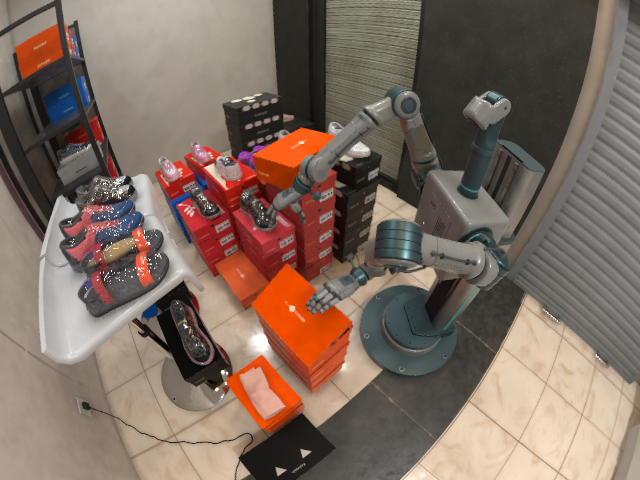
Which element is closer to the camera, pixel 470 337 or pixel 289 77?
pixel 470 337

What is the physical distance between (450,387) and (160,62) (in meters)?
3.210

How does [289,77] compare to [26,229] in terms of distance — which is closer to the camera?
[26,229]

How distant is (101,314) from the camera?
1.570 ft

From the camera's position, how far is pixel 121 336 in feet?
3.998

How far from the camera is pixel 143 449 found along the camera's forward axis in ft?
2.604

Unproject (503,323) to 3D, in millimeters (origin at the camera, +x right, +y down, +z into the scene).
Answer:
(1115, 507, 1290)

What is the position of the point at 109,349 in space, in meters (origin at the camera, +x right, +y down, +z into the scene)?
(-1.266, 0.658, 1.146)

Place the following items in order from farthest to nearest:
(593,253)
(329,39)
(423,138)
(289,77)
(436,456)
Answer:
(289,77) > (329,39) > (593,253) > (436,456) > (423,138)

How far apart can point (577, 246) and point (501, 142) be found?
1089mm

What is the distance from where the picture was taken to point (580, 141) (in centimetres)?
83.7

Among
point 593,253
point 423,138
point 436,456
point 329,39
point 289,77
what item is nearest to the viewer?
point 423,138

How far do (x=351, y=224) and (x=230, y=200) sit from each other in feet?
2.182

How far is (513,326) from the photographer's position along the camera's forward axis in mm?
1267

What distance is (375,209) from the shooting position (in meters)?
2.023

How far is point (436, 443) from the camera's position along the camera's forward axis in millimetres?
878

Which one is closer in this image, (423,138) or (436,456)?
(423,138)

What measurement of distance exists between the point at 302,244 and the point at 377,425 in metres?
0.952

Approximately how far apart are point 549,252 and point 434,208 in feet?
3.898

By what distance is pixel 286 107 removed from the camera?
109.38 inches

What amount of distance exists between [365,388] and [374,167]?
3.625 feet

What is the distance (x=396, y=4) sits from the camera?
129.2 centimetres

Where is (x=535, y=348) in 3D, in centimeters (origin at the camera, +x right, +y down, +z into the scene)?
(130.9, 65.9, 114.1)
